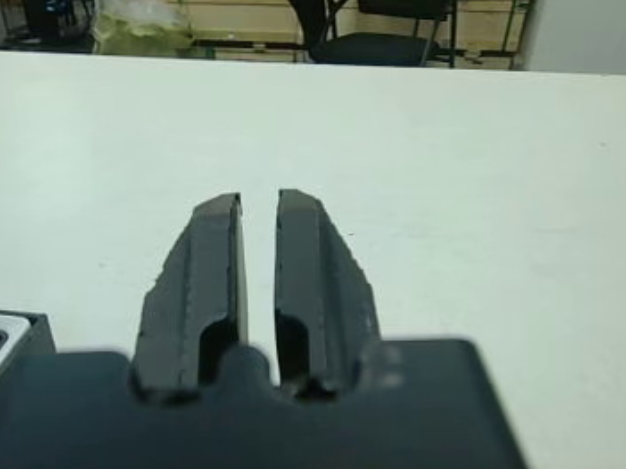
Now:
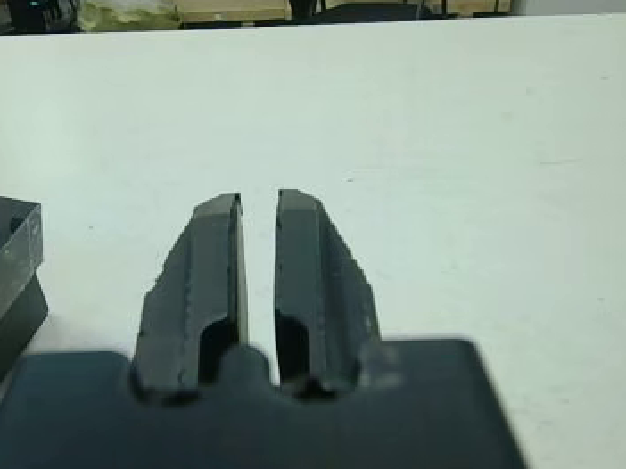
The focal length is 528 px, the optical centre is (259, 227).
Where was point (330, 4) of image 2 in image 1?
[341, 32]
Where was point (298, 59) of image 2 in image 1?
[308, 101]
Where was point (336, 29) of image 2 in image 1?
[344, 70]
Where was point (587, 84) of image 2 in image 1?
[585, 150]
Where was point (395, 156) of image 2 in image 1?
[395, 212]
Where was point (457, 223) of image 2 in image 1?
[451, 289]
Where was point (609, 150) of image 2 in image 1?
[600, 222]
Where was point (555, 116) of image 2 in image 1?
[551, 182]
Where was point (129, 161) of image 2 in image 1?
[139, 197]
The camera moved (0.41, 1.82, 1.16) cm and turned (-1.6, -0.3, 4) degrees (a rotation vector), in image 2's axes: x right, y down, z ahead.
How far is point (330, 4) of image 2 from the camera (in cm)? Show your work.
Match in image 1: (341, 32)
Lens distortion: small
With the camera's turn undone = (341, 32) rotated by (1.6, 0.3, -4) degrees = (330, 9)
Shift in y = 9 − 4 = 5 px, too small to triangulate
Depth by eye ≈ 245.4 cm
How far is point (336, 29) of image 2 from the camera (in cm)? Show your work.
Match in image 1: (344, 70)
Lens distortion: small
With the camera's turn undone = (344, 70) rotated by (1.6, 0.3, -4) degrees = (336, 48)
Shift in y = 48 − 29 = 19 px
Pixels from centre = 48 − 227 = -179 px
Depth = (focal length × move down − pixels from centre × move ahead) ÷ shift = (528 × 1.82 − (-179) × 1.16) ÷ 19 = (960.96 − (-207.64)) ÷ 19 = 1168.6 ÷ 19 = 61.5 cm
